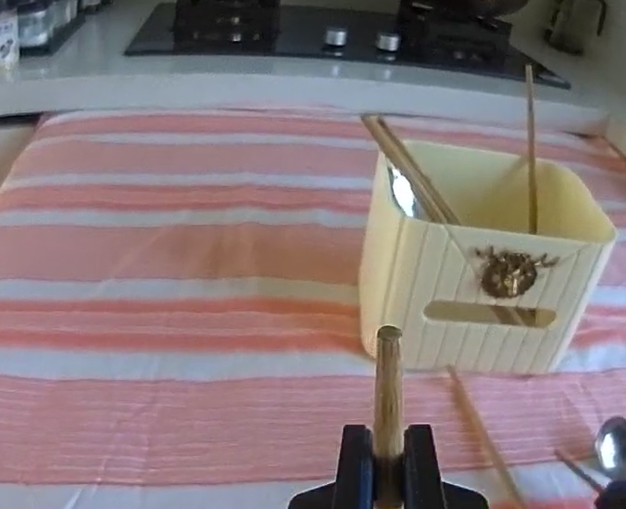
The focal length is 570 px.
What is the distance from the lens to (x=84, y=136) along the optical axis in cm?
67.7

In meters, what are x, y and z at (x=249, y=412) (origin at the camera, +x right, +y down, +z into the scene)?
(-0.043, 0.102, 0.362)

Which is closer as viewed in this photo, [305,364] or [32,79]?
[305,364]

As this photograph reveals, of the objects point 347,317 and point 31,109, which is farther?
point 31,109

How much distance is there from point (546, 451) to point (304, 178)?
39.4 cm

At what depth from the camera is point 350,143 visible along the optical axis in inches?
28.64

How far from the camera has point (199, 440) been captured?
340 mm

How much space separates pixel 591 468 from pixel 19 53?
0.927 meters

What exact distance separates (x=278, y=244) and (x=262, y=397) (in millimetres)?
178

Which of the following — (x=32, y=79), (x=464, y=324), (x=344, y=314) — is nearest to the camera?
(x=464, y=324)

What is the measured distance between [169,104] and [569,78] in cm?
75.0

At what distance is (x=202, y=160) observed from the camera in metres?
0.643

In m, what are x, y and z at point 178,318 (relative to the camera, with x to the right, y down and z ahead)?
(-0.103, 0.047, 0.426)

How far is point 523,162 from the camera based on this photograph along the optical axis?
17.49 inches

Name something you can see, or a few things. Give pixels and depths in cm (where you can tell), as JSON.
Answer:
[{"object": "cream utensil box", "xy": [484, 277], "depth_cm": 35.6}, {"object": "stove", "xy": [339, 41], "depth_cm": 88.3}, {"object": "single chopstick", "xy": [532, 147]}]

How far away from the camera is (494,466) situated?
1.106ft

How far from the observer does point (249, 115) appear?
29.92 inches

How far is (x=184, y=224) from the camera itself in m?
0.531
